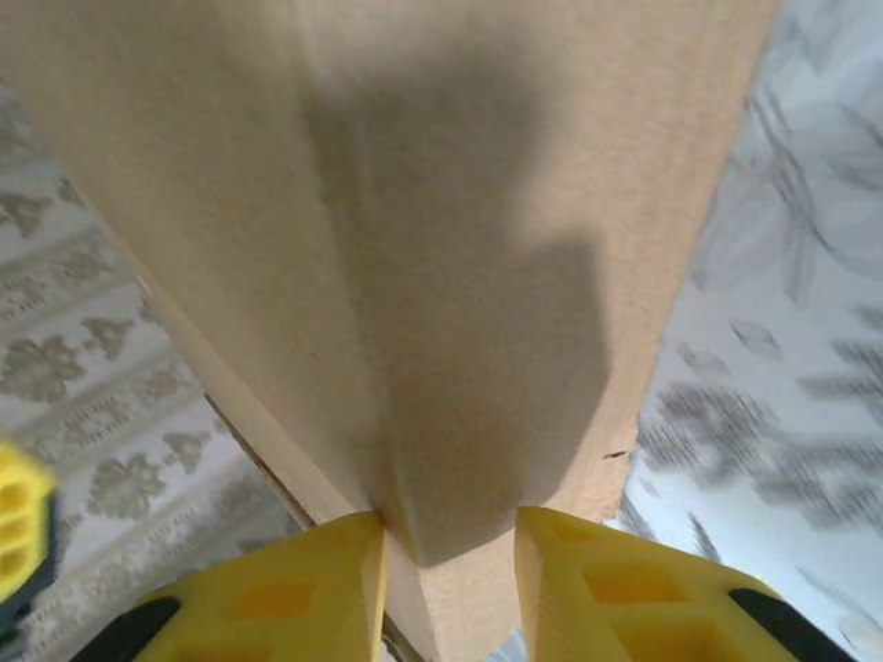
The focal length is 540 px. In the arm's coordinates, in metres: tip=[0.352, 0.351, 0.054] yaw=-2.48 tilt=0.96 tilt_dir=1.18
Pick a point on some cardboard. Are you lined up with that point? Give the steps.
Cardboard: at (406, 221)
Spot straight below the gripper: (452, 535)
Gap right in the picture ≈ -0.005 m
Gap up in the picture ≈ 0.066 m
Picture right, in the arm's axes = (cos(yaw), sin(yaw)) = (cos(-2.48), sin(-2.48)) = (-0.789, -0.614)
Picture up, in the arm's axes = (-sin(yaw), cos(yaw)) = (0.614, -0.789)
Move = gap right × picture right + gap up × picture up = -0.005 × (-0.789, -0.614) + 0.066 × (0.614, -0.789) = (0.044, -0.049) m
New position = tip + move = (0.352, 0.351) + (0.044, -0.049) = (0.396, 0.302) m
Distance to move = √(0.044² + (-0.049)²) = 0.066 m
Lined up (within 0.02 m)? 0.066 ≥ 0.02, so no
